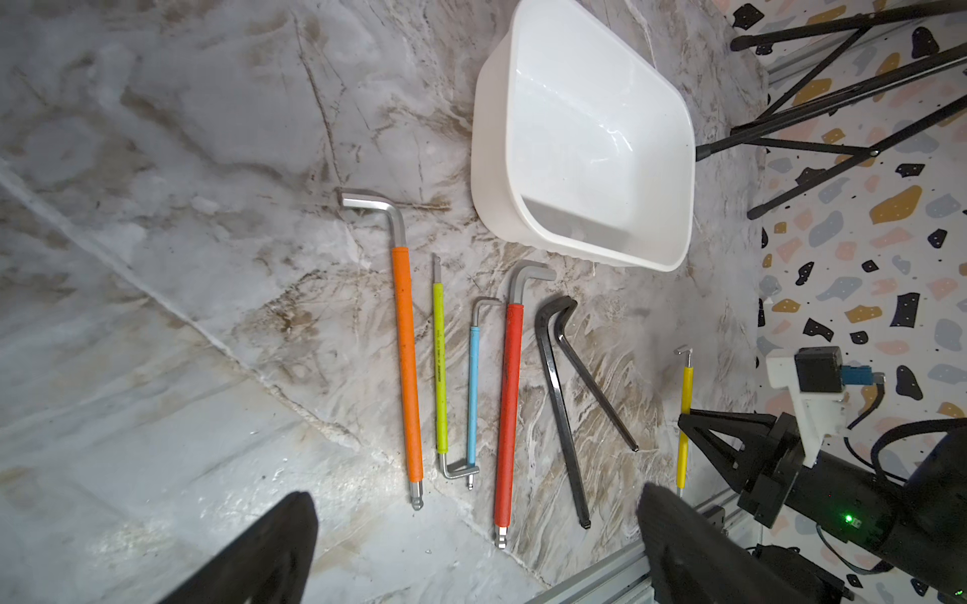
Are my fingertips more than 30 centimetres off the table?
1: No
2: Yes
1
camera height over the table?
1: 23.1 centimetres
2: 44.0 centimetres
1
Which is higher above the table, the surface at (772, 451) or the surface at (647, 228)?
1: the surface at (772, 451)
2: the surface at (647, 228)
1
